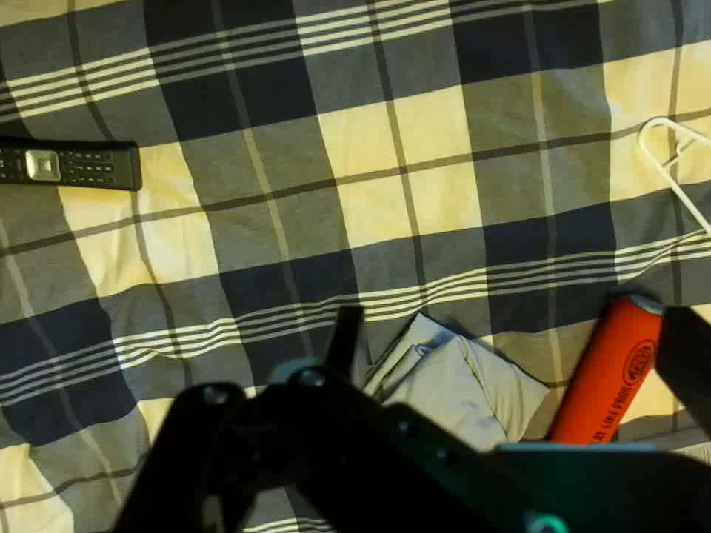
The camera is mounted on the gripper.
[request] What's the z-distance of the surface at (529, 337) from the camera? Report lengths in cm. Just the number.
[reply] 66.4
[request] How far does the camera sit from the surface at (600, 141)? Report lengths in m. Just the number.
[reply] 0.581
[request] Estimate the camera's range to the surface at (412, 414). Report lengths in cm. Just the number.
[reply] 9.5
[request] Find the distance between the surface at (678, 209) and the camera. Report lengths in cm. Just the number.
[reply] 60.4
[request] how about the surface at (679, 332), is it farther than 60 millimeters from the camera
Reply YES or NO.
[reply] YES
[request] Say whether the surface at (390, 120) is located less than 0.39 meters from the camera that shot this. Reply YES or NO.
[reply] NO
